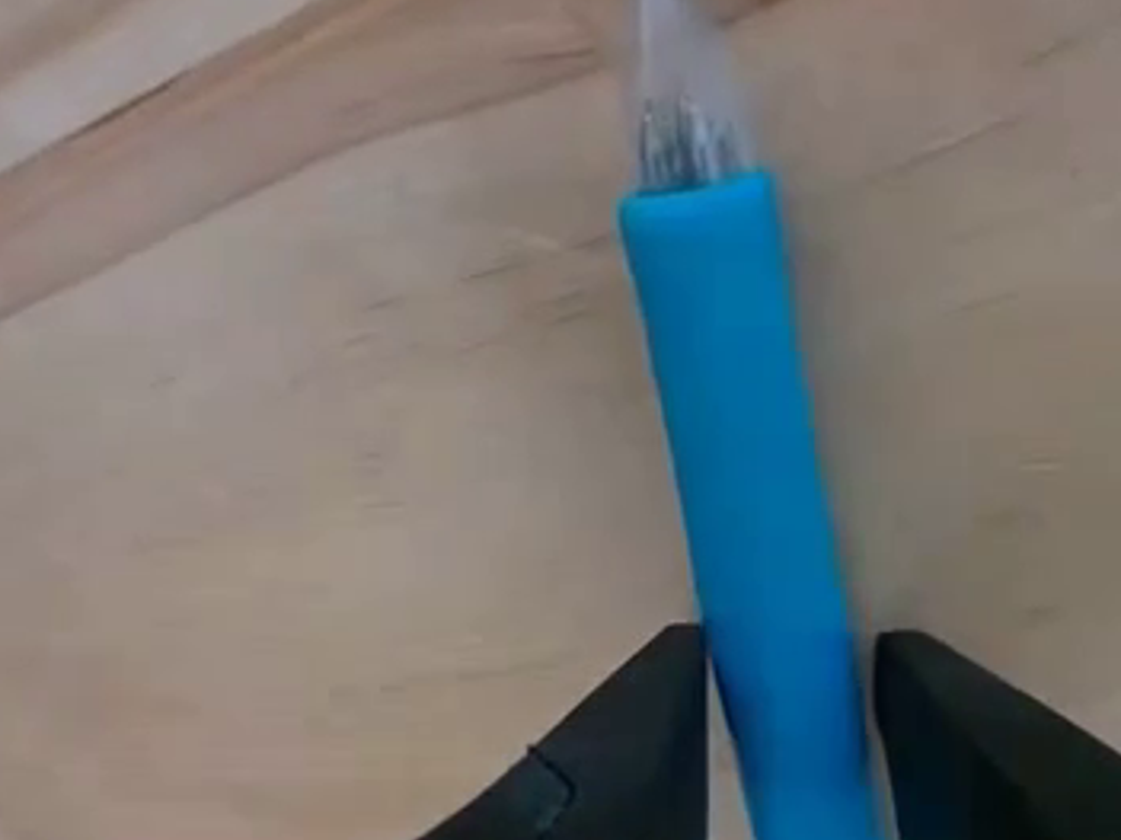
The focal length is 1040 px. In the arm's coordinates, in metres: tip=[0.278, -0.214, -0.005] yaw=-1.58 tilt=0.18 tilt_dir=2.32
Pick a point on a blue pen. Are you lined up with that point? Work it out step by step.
Blue pen: at (755, 586)
Spot straight below the gripper: (815, 681)
Error right in the picture: about -0.005 m
Error up in the picture: about 0.019 m
Picture right, in the arm's axes = (cos(yaw), sin(yaw)) = (cos(-1.58), sin(-1.58)) = (-0.009, -1.000)
Picture up, in the arm's axes = (-sin(yaw), cos(yaw)) = (1.000, -0.009)
Move = error right * picture right + error up * picture up = -0.005 * (-0.009, -1.000) + 0.019 * (1.000, -0.009) = (0.019, 0.005) m
New position = tip + move = (0.278, -0.214) + (0.019, 0.005) = (0.297, -0.209) m
Length of the move = sqrt(0.019^2 + 0.005^2) = 0.01965 m
Lined up (within 0.02 m)? 0.01965 < 0.02, so yes
